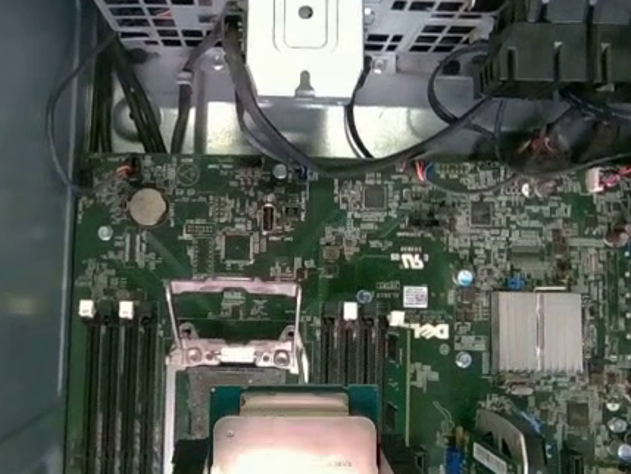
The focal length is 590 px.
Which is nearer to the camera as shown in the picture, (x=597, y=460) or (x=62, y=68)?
(x=62, y=68)

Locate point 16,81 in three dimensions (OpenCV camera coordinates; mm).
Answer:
(-124, -65, 231)

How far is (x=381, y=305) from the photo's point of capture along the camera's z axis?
1.044ft

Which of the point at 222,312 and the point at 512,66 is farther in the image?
the point at 222,312

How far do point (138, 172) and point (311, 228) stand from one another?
9.9 cm

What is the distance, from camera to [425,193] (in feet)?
1.066

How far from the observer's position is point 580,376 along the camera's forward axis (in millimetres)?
326

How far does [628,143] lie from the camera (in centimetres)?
32.8

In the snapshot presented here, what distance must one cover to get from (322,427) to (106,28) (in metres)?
0.249

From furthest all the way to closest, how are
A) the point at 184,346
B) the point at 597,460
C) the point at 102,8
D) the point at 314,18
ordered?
1. the point at 597,460
2. the point at 184,346
3. the point at 102,8
4. the point at 314,18

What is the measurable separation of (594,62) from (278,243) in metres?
0.170

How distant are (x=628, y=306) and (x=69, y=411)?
0.305 meters

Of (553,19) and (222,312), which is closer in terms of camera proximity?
(553,19)

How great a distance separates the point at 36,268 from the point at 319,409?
0.552 ft

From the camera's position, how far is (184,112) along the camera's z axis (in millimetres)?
330

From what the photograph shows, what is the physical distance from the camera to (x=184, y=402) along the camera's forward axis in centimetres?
30.5

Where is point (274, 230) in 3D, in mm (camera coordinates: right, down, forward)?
(-23, -4, 316)

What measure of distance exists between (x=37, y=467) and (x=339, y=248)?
0.185 metres

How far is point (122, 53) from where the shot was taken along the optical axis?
0.317 metres

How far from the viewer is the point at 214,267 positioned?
1.025 ft

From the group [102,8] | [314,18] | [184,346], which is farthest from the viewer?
[184,346]

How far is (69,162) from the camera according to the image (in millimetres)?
300

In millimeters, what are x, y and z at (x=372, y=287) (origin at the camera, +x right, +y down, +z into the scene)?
(30, 27, 319)
